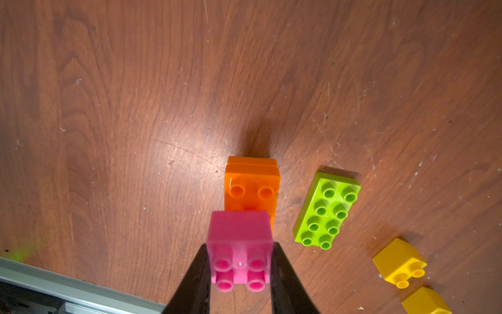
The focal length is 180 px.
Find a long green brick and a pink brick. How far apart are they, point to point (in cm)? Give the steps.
Long green brick: at (332, 196), depth ≈ 12.9 cm
Pink brick: at (239, 244), depth ≈ 8.2 cm
Difference across the image ≈ 6.8 cm
Depth difference = 12.9 − 8.2 = 4.7 cm
Straight-line distance = √(difference across the image² + depth difference²) = √(6.8² + 4.7²) = 8.3 cm
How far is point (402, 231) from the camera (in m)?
0.157
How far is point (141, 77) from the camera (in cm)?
12.1
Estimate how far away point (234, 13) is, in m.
0.103
